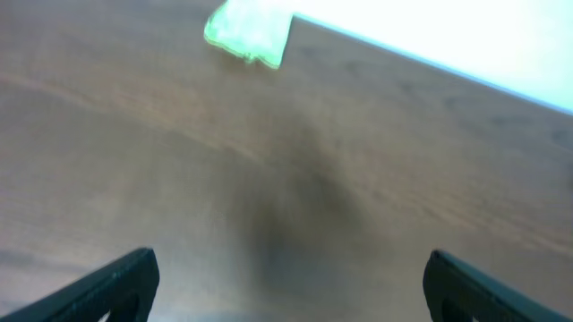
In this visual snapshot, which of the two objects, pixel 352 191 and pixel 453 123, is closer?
pixel 352 191

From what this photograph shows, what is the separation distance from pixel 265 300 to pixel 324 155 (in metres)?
0.215

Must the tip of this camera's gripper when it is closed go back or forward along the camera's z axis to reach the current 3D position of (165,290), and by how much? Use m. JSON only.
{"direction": "forward", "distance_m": 0.213}

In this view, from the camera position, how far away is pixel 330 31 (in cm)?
58.7

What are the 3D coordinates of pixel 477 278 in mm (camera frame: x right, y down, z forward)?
(47, 29, 72)

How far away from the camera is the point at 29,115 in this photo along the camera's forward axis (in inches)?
14.48

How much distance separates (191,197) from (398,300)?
0.286 metres

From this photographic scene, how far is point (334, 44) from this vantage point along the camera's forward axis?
57.0cm

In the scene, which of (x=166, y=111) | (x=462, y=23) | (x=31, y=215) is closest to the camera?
(x=31, y=215)

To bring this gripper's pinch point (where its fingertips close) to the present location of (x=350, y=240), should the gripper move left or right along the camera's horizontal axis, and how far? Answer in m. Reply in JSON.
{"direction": "right", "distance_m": 0.082}

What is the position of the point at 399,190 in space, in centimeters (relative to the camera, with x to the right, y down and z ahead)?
(16.6, 4.2, 43.4)

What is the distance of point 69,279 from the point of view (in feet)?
0.966

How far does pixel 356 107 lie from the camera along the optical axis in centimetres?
49.8

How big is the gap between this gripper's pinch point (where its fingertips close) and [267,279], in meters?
0.262

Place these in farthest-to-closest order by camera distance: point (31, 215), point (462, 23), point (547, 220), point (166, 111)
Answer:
point (462, 23) → point (547, 220) → point (166, 111) → point (31, 215)

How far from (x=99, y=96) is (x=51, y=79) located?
0.070m

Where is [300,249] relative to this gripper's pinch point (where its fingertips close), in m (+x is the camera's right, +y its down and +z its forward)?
(0.015, 0.074, 0.264)

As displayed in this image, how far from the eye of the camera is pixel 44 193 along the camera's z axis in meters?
0.328

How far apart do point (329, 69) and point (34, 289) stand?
50.3 centimetres

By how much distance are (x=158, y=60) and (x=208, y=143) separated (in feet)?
0.566

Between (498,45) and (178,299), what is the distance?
27.42 inches

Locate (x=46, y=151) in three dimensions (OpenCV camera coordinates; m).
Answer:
(-0.296, -0.012, 0.351)

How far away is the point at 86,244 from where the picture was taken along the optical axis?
1.026 ft

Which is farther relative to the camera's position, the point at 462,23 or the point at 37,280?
the point at 462,23

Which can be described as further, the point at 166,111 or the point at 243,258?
the point at 166,111

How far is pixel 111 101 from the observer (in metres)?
0.403

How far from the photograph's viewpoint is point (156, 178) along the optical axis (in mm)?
364
